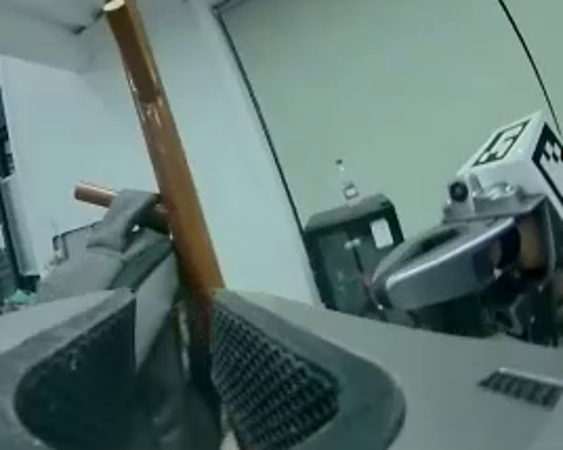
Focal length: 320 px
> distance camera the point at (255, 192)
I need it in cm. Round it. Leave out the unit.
198
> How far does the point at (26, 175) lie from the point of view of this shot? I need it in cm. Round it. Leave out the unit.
228
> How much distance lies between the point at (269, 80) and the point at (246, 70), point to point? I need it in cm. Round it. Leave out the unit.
18
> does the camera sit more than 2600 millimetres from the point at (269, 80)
No.
